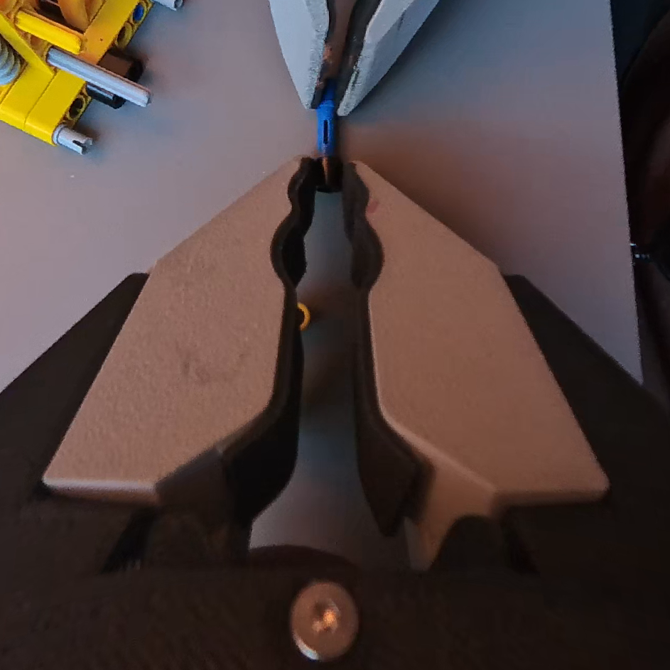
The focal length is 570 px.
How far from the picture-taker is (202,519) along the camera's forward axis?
0.242 ft

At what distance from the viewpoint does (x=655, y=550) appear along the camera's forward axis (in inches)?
2.54

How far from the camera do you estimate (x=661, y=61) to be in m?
0.283

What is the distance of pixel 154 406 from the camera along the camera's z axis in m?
0.076

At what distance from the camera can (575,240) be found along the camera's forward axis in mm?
152

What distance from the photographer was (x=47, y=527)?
0.066 meters

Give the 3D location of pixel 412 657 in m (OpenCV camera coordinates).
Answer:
(0.006, 0.026, 0.054)

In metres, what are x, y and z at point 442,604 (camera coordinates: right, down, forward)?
(0.010, 0.023, 0.057)

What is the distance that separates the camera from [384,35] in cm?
12.4

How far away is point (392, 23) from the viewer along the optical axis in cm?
12.3

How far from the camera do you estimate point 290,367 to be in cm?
8.2

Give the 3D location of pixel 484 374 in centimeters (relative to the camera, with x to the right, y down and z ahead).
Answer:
(2.0, 0.4, 8.0)
